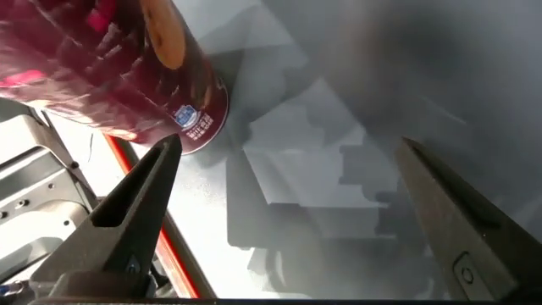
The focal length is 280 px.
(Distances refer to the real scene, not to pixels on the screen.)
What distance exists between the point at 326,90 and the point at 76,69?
15.4 centimetres

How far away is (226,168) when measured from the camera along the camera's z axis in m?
0.189

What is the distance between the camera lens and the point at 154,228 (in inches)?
3.67

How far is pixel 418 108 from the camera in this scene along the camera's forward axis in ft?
0.624

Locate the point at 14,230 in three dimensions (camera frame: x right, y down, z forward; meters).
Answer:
(-0.305, 0.094, 0.328)

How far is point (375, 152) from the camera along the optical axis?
0.605 ft

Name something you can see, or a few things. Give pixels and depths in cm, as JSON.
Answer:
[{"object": "maroon can", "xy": [110, 76], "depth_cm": 9.4}]

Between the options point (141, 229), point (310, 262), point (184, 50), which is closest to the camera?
point (141, 229)

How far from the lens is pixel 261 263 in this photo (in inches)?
6.77

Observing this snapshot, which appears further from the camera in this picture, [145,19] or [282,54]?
[282,54]

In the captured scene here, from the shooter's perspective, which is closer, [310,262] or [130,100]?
[130,100]

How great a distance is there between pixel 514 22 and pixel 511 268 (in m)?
0.224

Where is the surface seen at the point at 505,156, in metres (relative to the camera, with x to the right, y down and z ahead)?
(0.154, 0.002, 0.178)

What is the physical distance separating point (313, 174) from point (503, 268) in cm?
12.2

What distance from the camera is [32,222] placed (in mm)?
331

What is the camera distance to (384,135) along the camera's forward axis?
0.187m

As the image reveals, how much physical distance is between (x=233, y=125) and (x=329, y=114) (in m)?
0.069

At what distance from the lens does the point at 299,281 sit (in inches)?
6.59
